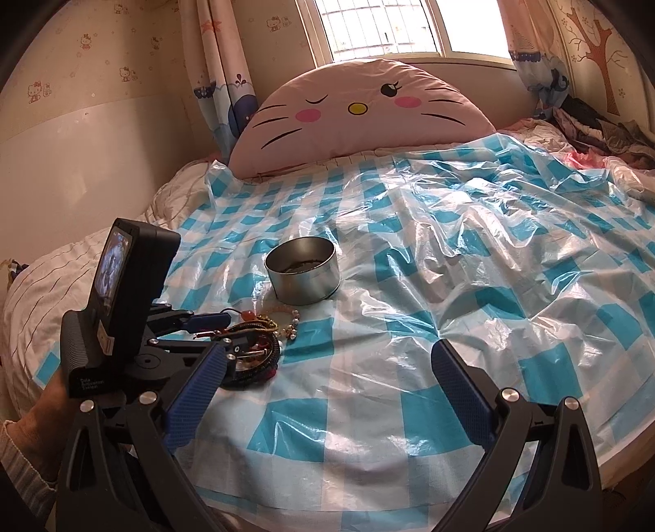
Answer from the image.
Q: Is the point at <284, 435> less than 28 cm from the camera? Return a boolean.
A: True
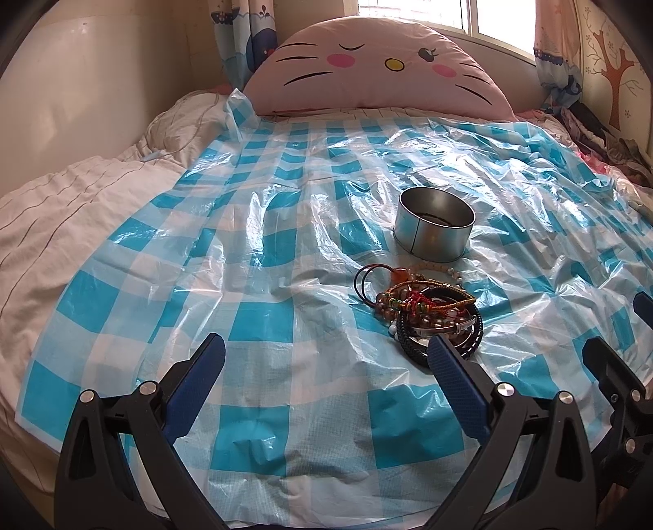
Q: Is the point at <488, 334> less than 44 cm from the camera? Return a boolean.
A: True
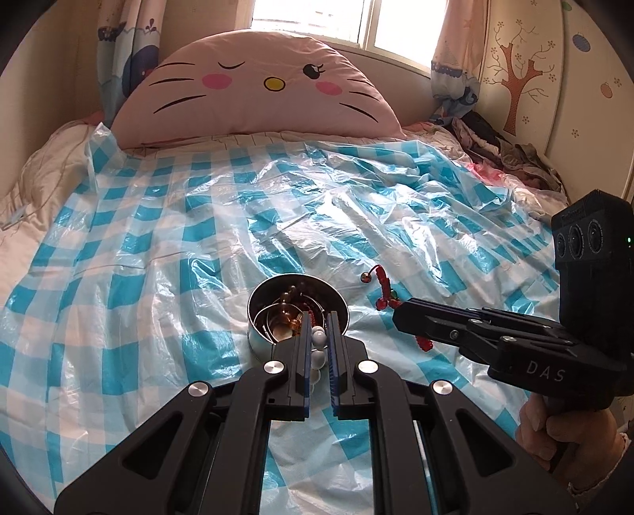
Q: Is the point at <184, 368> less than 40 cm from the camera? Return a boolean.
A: True
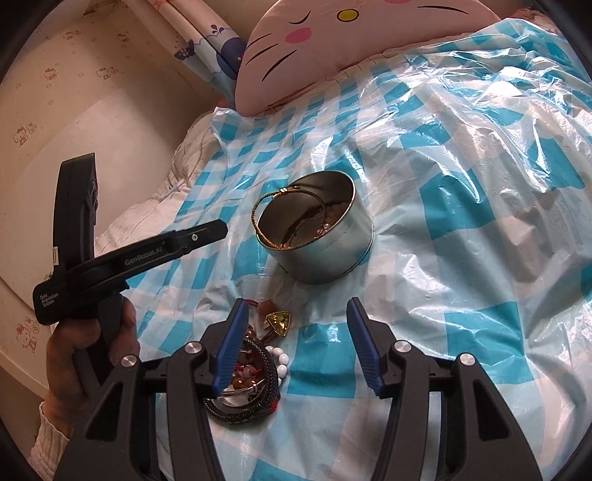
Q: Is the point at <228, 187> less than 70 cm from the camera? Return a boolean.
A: True
